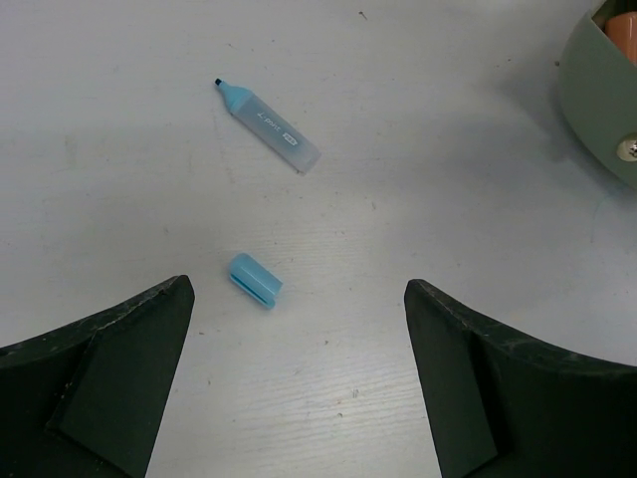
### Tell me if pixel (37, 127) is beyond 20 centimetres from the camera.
yes

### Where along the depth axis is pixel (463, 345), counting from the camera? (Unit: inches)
Depth: 3.6 inches.

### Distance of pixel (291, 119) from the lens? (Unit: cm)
It's about 32.6 centimetres away.

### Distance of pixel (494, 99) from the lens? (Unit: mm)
Somewhere near 368 millimetres.

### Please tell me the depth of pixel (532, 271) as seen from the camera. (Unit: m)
0.348 metres.

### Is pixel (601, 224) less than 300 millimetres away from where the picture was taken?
no

